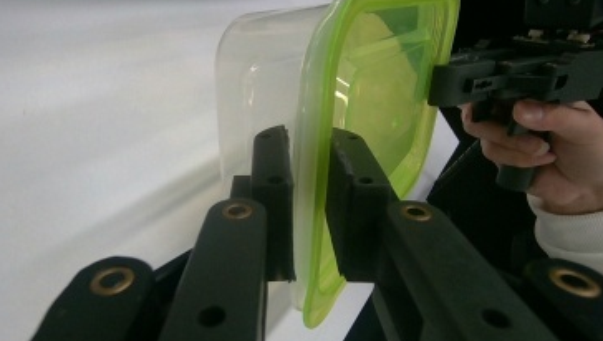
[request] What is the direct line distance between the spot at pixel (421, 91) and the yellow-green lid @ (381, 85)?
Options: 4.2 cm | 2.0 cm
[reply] 4.2 cm
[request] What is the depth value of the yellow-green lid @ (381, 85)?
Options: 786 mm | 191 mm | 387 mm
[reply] 191 mm
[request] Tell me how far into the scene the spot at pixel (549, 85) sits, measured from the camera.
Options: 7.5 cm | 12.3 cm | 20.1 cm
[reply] 20.1 cm
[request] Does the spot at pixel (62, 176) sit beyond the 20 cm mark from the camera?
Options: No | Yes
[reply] No
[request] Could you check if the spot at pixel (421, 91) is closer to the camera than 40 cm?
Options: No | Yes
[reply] Yes
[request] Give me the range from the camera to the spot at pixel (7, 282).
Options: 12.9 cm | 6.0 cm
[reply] 12.9 cm
